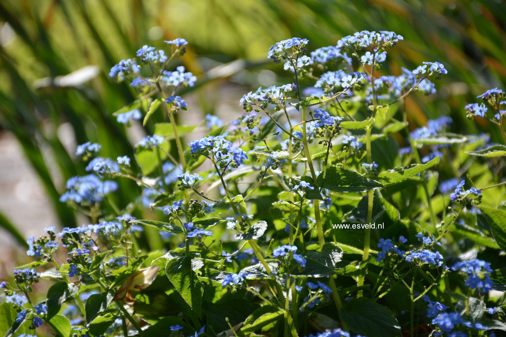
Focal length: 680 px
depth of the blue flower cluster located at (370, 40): 659mm
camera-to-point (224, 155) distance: 625mm
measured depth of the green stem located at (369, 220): 655mm
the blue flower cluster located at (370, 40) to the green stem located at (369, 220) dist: 174mm
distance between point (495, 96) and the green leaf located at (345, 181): 198mm
